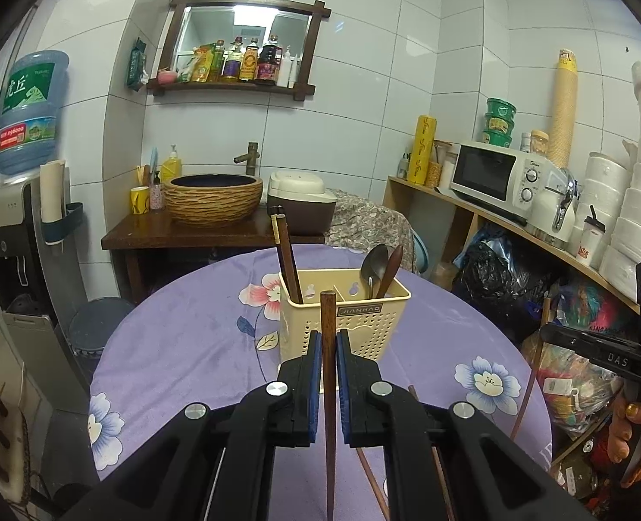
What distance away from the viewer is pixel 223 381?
12.29 inches

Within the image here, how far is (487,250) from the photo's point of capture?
30.40 inches

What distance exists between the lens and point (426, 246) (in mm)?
1367

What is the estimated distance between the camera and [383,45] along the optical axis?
3.387 ft

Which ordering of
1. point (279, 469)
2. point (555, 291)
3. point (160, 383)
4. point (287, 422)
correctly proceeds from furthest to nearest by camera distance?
point (555, 291) > point (160, 383) > point (279, 469) > point (287, 422)

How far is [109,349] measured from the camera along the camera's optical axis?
298 mm

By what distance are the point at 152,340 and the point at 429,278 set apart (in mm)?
1292

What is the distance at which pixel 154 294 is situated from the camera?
0.449 metres

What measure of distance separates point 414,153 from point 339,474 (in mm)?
1306

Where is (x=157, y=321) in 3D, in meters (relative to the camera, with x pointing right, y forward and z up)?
(-0.282, 0.384, -0.102)

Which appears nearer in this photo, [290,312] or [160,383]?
[290,312]

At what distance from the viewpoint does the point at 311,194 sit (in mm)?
806

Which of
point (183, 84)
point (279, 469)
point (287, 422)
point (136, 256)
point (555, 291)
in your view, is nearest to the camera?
point (287, 422)

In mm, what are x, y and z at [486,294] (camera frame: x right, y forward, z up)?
(540, 738, -107)

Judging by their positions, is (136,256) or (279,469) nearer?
(279,469)

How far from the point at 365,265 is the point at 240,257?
375mm

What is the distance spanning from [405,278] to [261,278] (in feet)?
1.191

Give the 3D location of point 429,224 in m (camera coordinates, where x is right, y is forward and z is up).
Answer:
(0.589, 1.342, 0.197)

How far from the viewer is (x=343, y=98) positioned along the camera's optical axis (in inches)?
44.51

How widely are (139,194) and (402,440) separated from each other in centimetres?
116.4

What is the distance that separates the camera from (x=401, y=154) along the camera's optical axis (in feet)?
4.435

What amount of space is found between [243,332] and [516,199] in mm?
952
